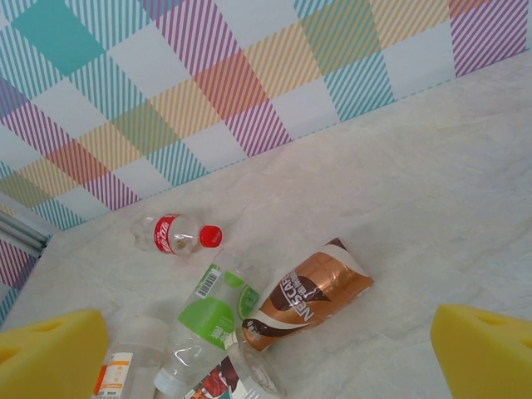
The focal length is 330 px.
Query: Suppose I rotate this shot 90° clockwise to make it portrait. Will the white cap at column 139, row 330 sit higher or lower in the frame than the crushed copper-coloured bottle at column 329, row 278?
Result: higher
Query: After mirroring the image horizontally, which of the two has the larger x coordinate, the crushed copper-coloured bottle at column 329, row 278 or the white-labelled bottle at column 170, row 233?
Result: the white-labelled bottle
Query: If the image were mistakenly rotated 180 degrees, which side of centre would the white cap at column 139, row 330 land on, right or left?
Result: right
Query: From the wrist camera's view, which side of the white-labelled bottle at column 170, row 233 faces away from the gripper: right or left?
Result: left
